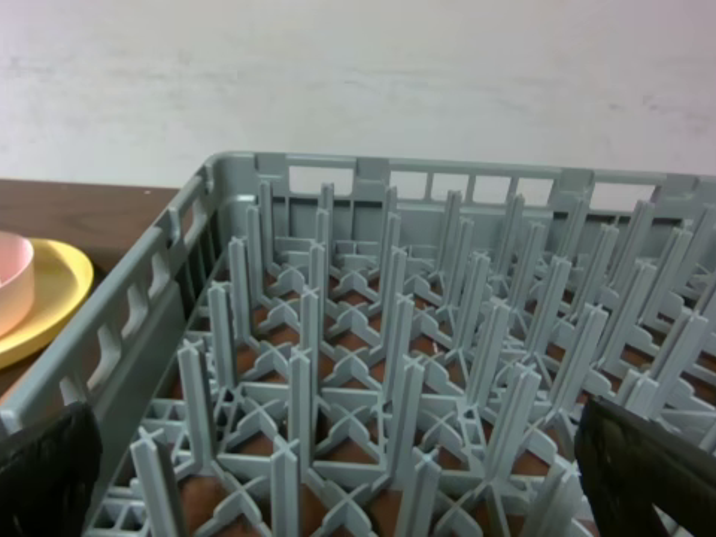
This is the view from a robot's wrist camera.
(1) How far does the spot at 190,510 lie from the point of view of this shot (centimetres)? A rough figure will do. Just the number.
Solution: 24
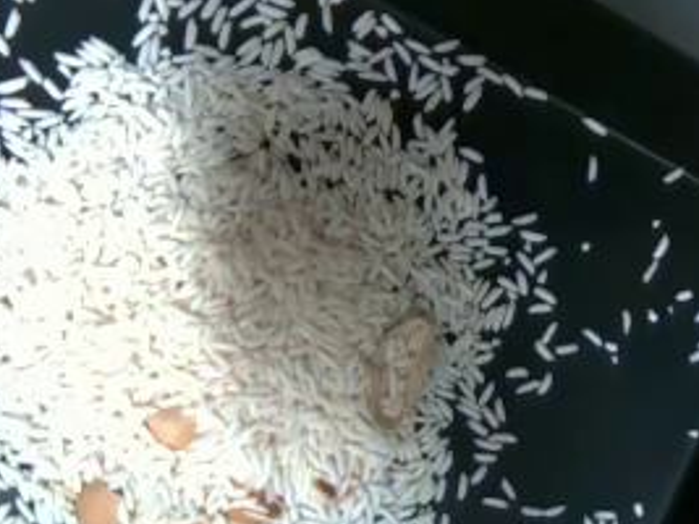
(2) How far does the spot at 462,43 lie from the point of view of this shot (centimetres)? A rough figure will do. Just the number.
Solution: 21
